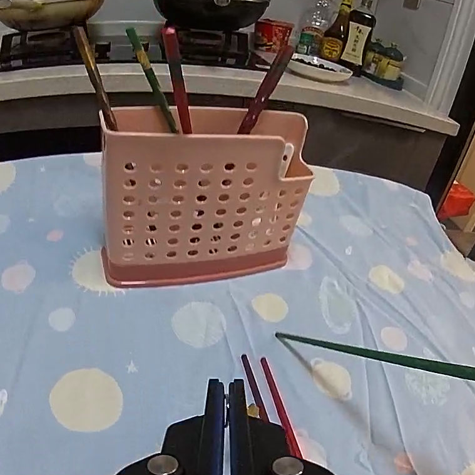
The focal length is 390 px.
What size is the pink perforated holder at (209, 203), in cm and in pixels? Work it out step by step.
Real size ≈ 15.8 cm
Opposite edges: (205, 108), (208, 280)
Size in the image = √((208 - 205)² + (280 - 108)²) = 172 px
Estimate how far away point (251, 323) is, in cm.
33.2
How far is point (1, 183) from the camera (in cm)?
41.8
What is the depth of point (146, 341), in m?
0.30
